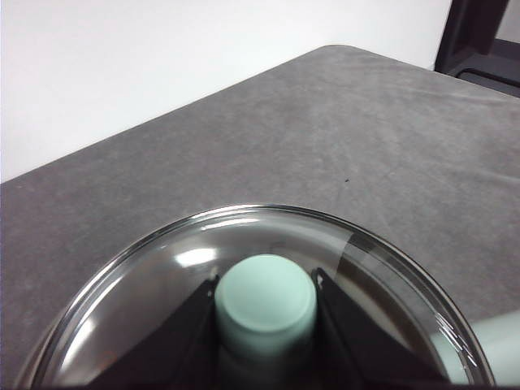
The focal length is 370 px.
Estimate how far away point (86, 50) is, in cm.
44.0
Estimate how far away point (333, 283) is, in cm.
10.8
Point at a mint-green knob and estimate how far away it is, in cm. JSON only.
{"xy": [266, 294], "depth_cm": 10.5}
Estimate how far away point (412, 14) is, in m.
1.013
